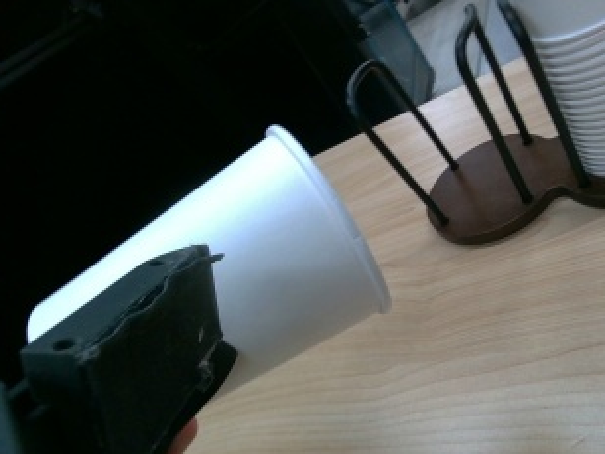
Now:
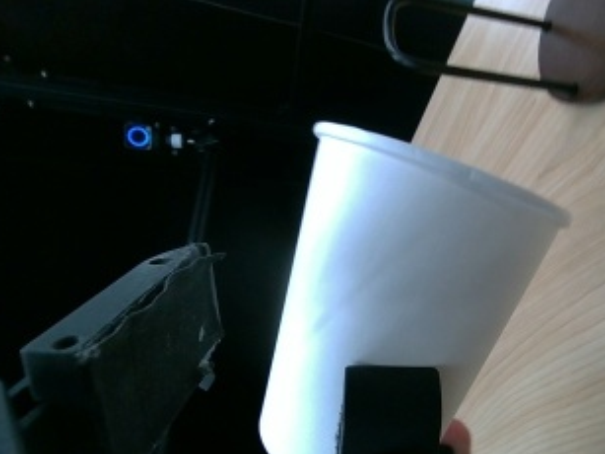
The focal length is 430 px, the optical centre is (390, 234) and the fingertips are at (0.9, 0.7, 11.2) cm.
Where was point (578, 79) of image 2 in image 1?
[451, 217]
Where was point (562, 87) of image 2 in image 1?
[438, 214]
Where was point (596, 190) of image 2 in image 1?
[415, 301]
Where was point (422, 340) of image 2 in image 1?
[248, 330]
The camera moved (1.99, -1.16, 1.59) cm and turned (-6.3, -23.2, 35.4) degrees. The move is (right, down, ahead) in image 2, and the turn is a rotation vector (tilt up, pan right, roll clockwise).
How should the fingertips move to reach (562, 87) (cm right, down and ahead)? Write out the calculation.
Match in image 1: (438, 214)
Lens distortion: small
Corrected for the turn = (438, 214) rotated by (6.3, 23.2, -35.4) degrees = (583, 77)
Parallax in x = 583 − 562 = 21 px
Pixels from centre = 583 − 390 = 193 px
Depth = (focal length × move right − pixels from centre × move ahead) / parallax = (430 × 1.99 − 193 × 1.59) / 21 = (855.7 − 306.87) / 21 = 548.83 / 21 = 26.1 cm
Right of the camera = (x − centre x) × depth / focal length = (562 − 390) × 26.1 / 430 = 10.4 cm
Down from the camera = (y − centre y) × depth / focal length = (87 − 234) × 26.1 / 430 = -8.9 cm
From the fingertips = (right, down, depth) − fingertips = (10.4, -8.9, 26.1) − (0.9, 0.7, 11.2) = (9.5, -9.6, 14.9) cm
Between the fingers? no
